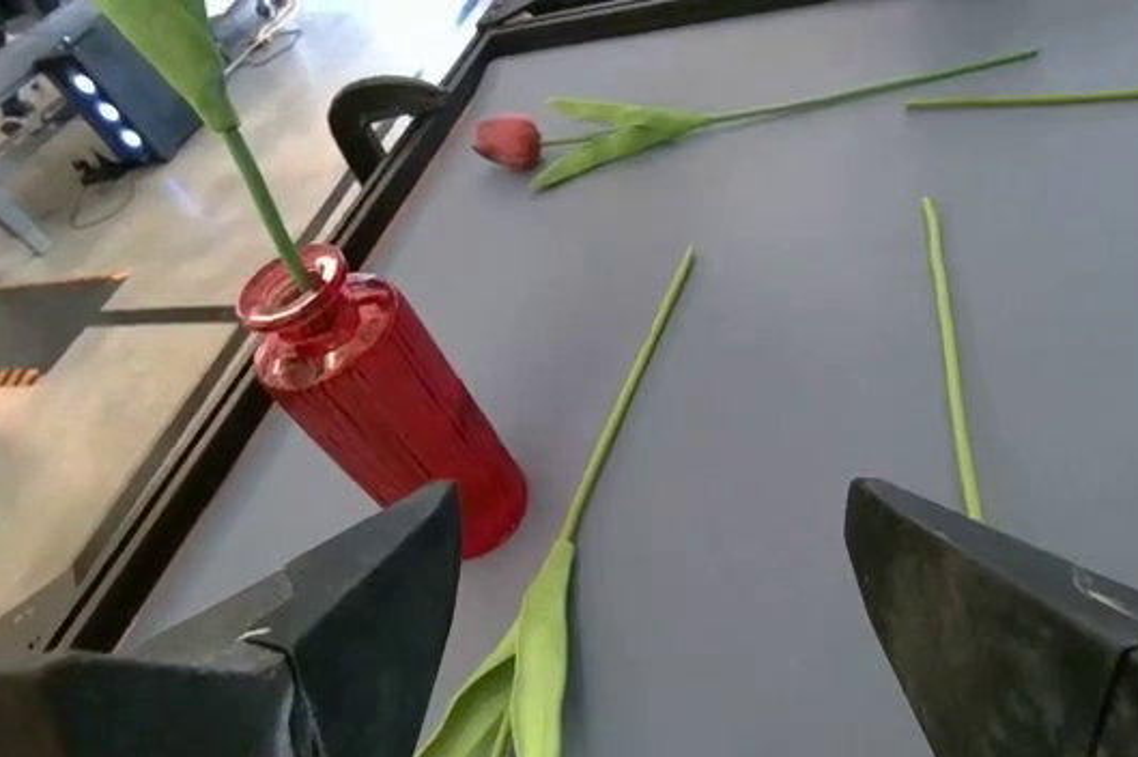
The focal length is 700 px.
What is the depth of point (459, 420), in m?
0.247
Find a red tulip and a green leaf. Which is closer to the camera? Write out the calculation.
Red tulip: pixel (508, 136), depth ≈ 44.6 cm
Green leaf: pixel (543, 646), depth ≈ 23.6 cm
Compare the depths: 23.6 < 44.6
Closer to the camera: green leaf
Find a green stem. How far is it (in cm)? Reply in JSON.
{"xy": [930, 207], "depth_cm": 33.0}
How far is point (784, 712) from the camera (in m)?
0.216
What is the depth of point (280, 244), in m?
0.201
